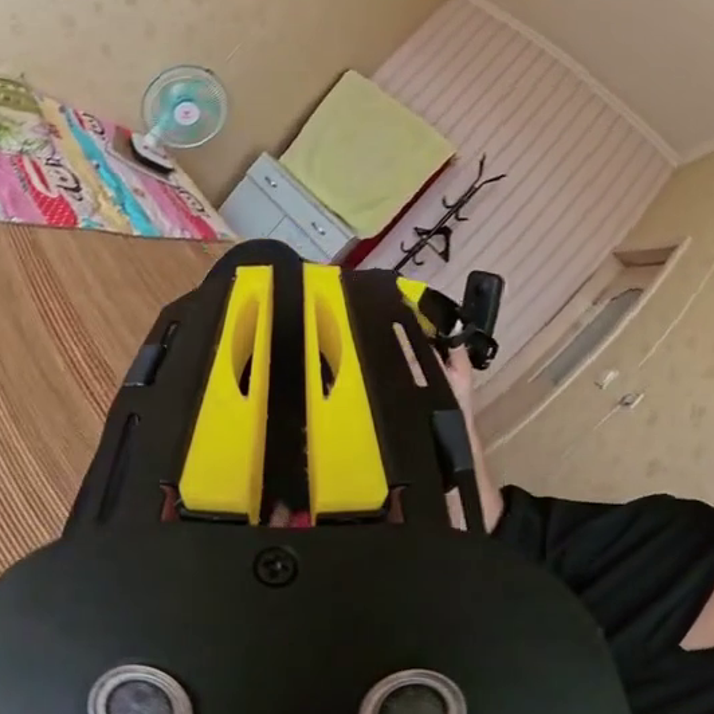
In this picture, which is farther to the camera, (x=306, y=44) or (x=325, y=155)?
(x=325, y=155)

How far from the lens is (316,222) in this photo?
235.7cm

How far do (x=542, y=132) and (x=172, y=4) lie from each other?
2674 millimetres

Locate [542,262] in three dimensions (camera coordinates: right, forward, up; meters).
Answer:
(1.441, 2.688, 0.653)

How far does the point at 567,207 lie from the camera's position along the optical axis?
2.552m

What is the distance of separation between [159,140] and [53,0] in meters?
0.769

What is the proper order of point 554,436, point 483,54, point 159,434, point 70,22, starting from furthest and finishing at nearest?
1. point 483,54
2. point 554,436
3. point 70,22
4. point 159,434

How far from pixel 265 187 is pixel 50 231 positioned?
6.113ft

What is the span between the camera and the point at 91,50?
0.885m

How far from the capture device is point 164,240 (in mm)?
1058

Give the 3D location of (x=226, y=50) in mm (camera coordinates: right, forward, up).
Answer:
(-612, 1376, 1494)

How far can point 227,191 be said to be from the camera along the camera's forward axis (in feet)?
7.660

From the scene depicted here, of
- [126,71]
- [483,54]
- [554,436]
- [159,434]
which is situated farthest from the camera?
[483,54]

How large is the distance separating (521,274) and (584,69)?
1.777 meters

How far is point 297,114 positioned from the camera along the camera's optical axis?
7.301 ft

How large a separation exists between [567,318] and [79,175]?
3.122 m

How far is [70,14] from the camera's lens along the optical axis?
69.4cm

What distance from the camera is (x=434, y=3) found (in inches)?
83.90

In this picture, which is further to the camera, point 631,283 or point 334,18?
point 631,283

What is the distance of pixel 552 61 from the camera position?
7.353ft

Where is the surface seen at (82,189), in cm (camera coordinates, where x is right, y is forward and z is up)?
(-80.7, 84.5, 46.3)

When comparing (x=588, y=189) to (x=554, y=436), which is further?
(x=588, y=189)

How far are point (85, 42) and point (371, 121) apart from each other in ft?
6.135
